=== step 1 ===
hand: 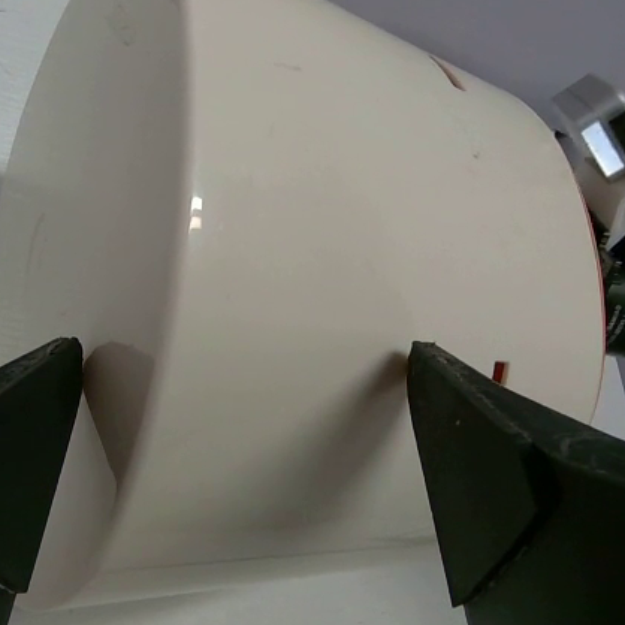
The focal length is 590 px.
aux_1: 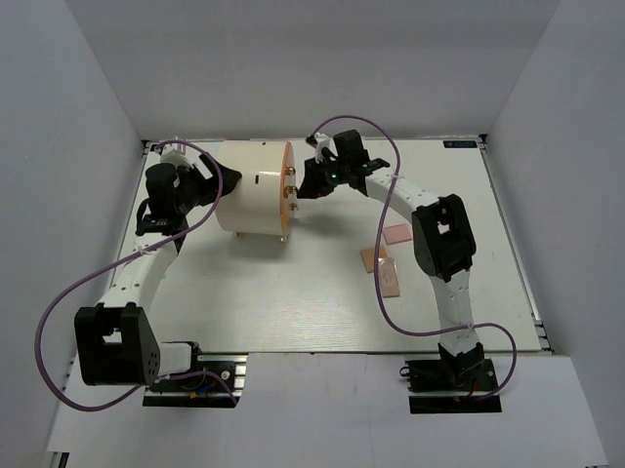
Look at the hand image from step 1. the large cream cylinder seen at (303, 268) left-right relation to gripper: Right.
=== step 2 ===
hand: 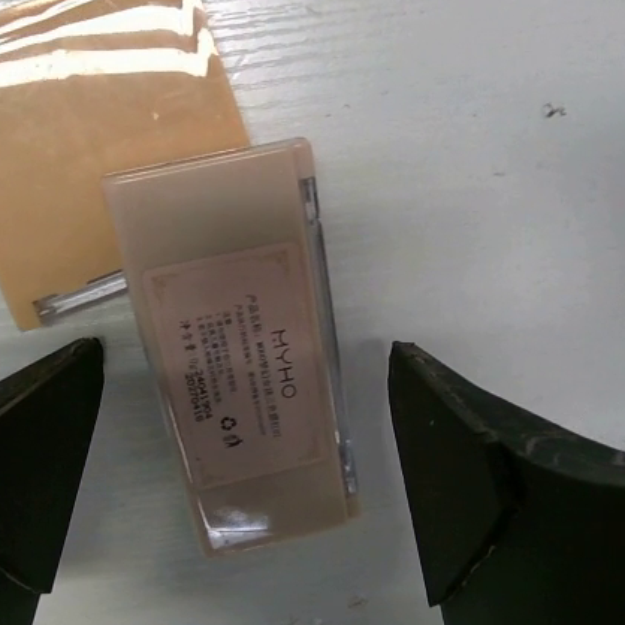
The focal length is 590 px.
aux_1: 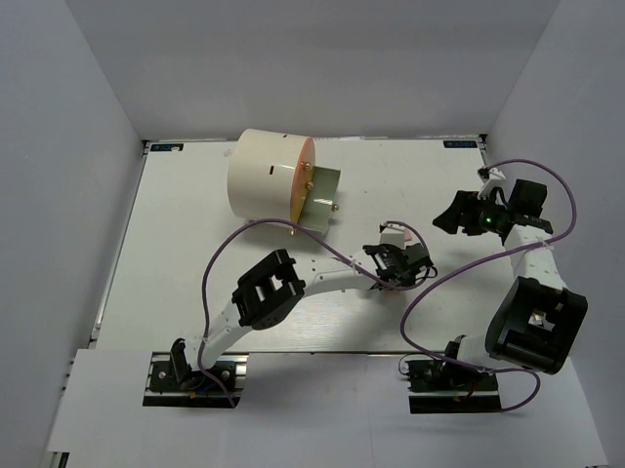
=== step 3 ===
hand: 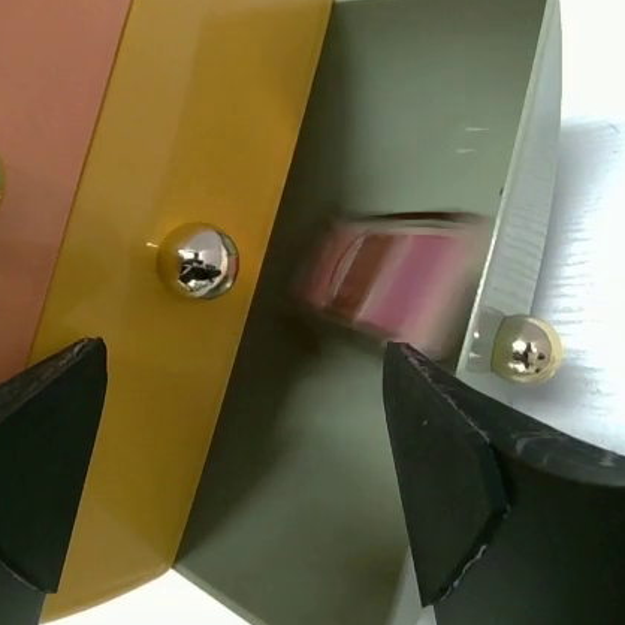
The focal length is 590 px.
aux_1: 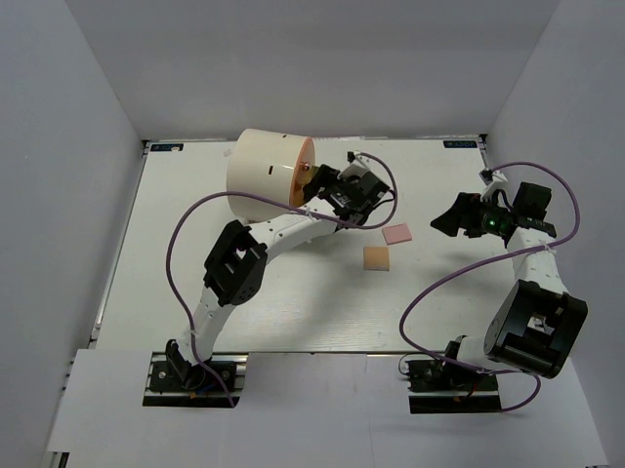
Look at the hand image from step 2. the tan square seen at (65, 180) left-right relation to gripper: Left.
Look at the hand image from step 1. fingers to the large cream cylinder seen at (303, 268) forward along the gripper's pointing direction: 0.5 centimeters.
